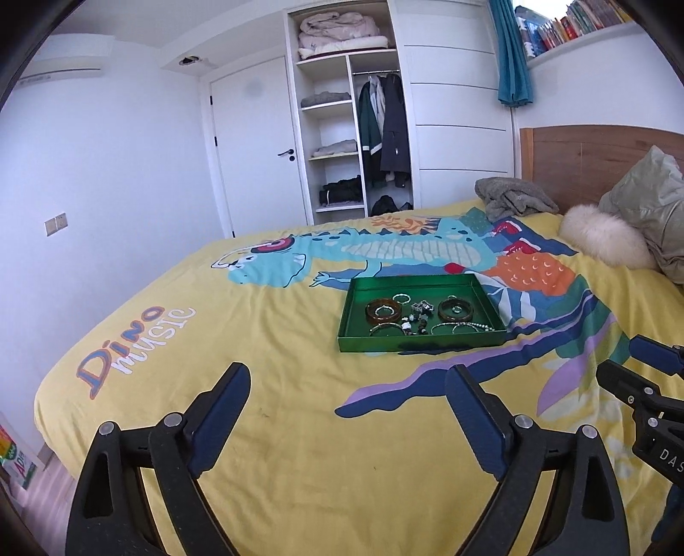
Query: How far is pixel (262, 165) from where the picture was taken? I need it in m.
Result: 2.163 m.
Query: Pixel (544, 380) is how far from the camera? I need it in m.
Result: 0.310 m.
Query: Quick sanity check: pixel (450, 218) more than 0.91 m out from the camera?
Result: Yes.
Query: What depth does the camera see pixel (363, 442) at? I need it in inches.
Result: 11.7 in.
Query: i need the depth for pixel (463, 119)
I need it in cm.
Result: 130.4 cm.
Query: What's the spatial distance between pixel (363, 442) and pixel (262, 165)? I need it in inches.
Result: 96.4 in.
